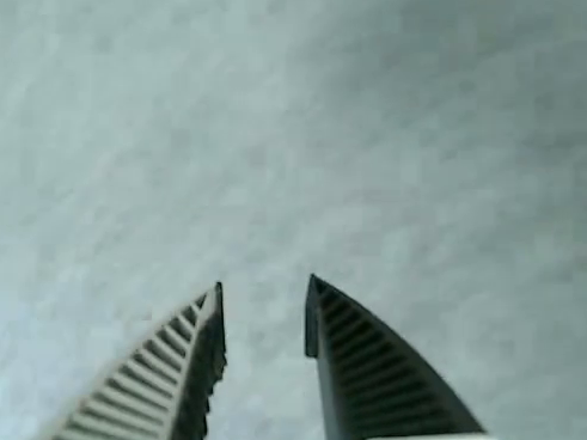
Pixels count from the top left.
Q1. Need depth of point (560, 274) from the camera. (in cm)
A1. 22.0 centimeters.

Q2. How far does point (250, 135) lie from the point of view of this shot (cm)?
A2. 24.2 centimeters.

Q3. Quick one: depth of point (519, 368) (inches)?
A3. 8.9 inches.

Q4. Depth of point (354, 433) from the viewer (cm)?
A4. 8.6 centimeters.

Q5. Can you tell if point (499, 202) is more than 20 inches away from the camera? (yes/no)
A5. No.

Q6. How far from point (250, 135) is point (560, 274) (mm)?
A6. 142 millimeters.

